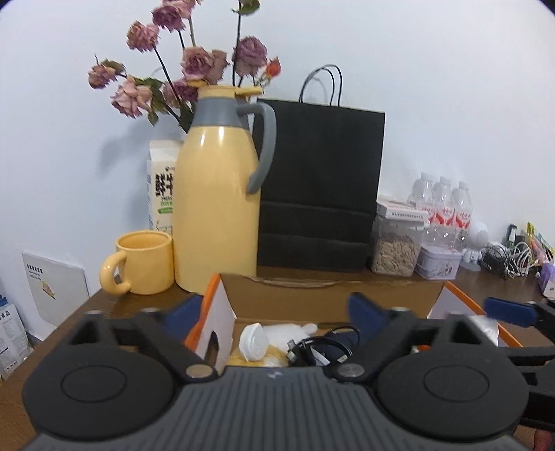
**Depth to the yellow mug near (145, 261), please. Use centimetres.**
34.6 centimeters.

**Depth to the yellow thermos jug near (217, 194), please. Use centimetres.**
34.4 centimeters.

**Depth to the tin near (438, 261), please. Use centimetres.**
48.4 centimeters.

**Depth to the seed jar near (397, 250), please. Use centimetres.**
48.8 centimeters.

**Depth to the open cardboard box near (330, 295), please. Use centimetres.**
31.8 centimeters.

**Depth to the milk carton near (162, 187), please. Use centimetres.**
42.3 centimeters.

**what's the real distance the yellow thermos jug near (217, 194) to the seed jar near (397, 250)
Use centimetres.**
36.9 centimeters.

